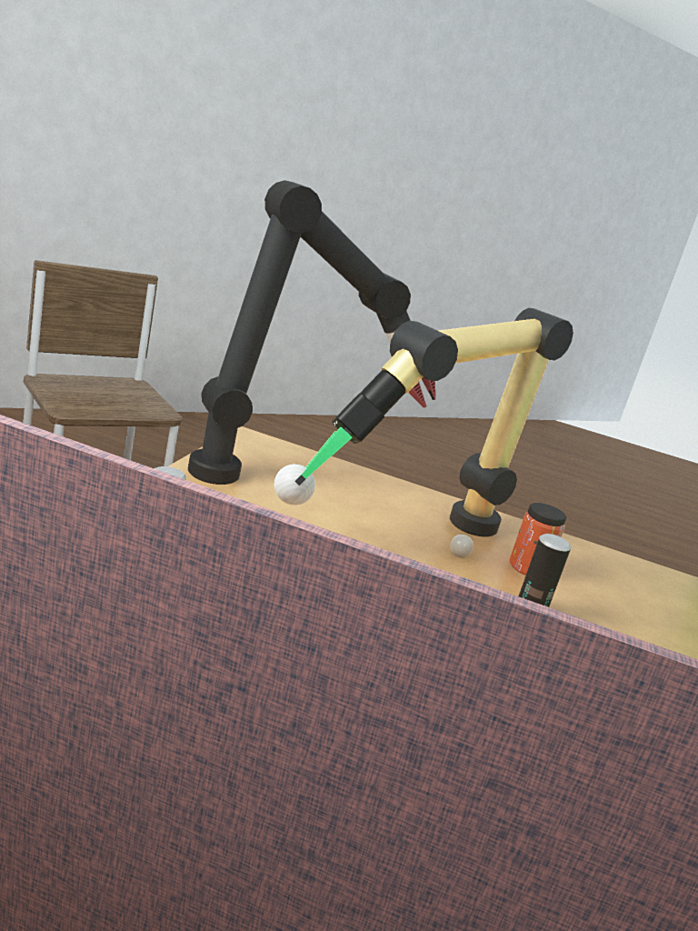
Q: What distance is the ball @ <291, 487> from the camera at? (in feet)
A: about 4.1 feet
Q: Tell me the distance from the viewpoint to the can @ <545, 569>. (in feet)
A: about 4.2 feet
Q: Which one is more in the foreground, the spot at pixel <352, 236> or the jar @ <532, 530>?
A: the jar @ <532, 530>
